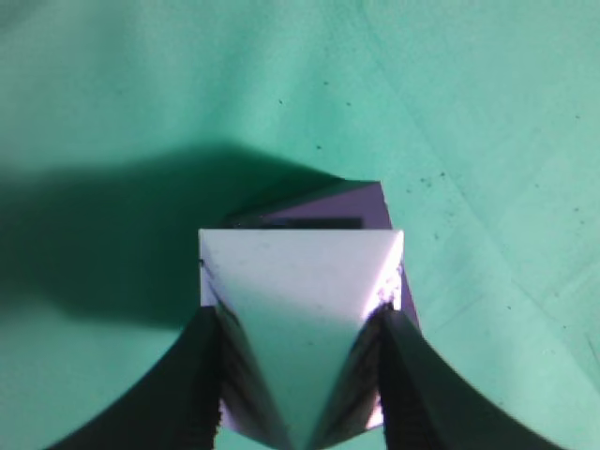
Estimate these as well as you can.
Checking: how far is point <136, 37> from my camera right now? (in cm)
21.4 centimetres

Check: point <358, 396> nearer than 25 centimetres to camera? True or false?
true

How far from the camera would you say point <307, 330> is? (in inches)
4.1 inches

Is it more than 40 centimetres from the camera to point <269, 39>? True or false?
false

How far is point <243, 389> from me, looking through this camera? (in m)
0.103 metres

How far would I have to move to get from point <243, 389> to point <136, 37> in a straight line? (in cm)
17.4 centimetres

